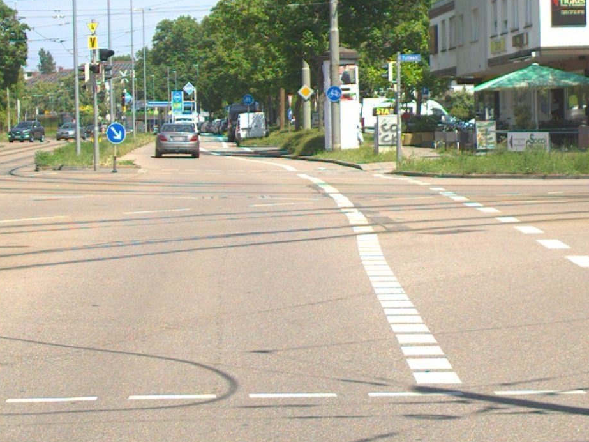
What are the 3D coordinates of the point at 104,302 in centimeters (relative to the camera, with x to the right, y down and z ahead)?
(-156, 66, 1795)

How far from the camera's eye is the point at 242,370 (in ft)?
43.5

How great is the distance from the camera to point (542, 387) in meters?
12.4

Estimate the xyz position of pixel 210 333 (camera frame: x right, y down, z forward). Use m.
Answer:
(-0.60, 0.79, 15.52)

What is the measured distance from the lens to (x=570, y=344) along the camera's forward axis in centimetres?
1452

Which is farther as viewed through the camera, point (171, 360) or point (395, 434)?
point (171, 360)

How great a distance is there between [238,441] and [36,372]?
3.20m

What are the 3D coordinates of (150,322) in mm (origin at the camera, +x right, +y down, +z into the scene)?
(-1071, 747, 16220)

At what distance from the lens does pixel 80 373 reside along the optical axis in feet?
43.7

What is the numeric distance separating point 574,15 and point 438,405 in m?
66.0

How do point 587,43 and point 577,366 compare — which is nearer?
point 577,366

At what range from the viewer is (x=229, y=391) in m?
12.3

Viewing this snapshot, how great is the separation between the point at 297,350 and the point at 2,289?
5.64 metres

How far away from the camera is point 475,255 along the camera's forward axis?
77.2 feet

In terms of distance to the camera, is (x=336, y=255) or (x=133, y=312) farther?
(x=336, y=255)

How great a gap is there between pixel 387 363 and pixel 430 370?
0.50 m

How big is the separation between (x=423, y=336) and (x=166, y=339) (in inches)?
69.8

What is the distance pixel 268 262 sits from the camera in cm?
2274

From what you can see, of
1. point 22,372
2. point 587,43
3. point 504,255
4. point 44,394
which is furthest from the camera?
point 587,43

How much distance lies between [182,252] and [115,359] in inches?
418

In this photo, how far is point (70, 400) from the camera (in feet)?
39.2

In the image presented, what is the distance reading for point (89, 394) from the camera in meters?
12.2

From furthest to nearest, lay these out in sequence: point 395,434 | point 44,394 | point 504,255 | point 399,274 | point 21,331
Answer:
point 504,255, point 399,274, point 21,331, point 44,394, point 395,434
